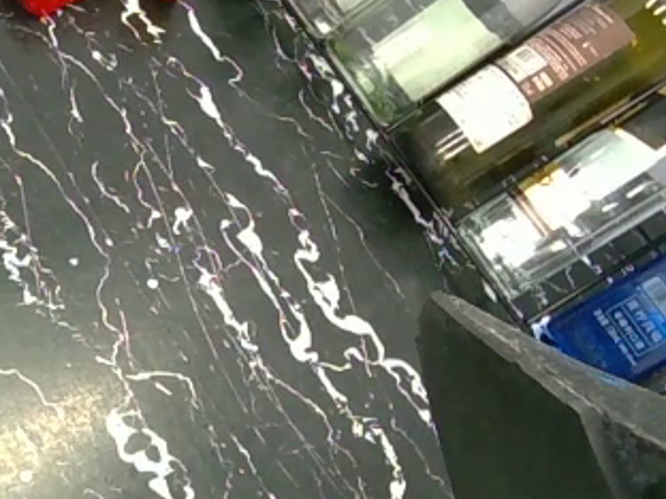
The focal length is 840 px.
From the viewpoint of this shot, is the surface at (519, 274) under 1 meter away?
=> Yep.
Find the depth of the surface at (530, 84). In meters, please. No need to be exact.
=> 0.58 meters.
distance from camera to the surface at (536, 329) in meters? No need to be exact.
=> 0.61 meters.
